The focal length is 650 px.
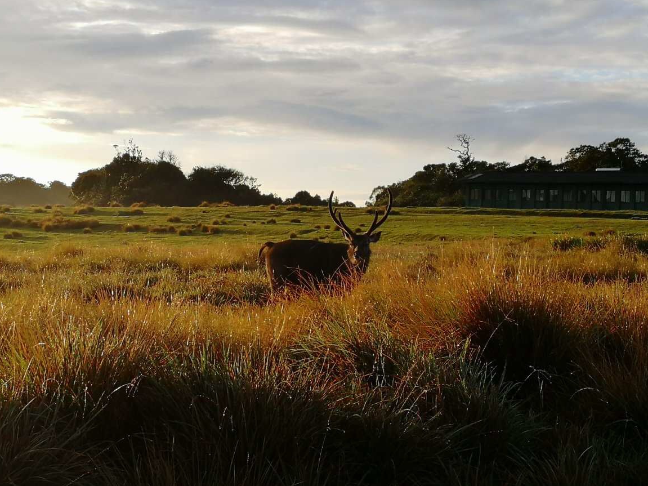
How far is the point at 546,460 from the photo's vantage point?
3.99m

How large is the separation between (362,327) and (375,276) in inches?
201

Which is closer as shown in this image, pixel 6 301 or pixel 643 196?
pixel 6 301

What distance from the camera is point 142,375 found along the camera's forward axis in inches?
166

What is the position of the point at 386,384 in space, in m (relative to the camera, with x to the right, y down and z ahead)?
(0.48, 1.09, 5.08)

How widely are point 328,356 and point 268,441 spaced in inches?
69.2

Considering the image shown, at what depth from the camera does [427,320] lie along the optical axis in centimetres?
624

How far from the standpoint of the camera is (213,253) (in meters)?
17.6

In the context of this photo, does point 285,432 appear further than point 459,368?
No

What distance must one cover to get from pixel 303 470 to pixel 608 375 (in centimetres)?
286

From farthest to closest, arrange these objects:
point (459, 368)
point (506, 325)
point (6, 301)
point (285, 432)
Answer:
point (6, 301)
point (506, 325)
point (459, 368)
point (285, 432)

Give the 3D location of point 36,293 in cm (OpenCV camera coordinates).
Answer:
(-358, 63, 801)

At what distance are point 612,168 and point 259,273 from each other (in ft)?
201

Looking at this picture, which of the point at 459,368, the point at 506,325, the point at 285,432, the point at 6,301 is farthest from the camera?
the point at 6,301

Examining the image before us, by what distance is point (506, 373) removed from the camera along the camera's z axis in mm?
5836

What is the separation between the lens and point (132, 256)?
17194mm

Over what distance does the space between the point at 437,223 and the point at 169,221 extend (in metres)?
13.8

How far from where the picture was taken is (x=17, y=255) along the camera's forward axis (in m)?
17.6

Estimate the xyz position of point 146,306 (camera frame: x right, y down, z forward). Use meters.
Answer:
(-1.95, 0.70, 7.11)

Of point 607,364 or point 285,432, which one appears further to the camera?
point 607,364

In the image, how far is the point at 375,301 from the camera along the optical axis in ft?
24.2

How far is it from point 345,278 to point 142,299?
3.19m

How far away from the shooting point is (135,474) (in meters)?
3.33
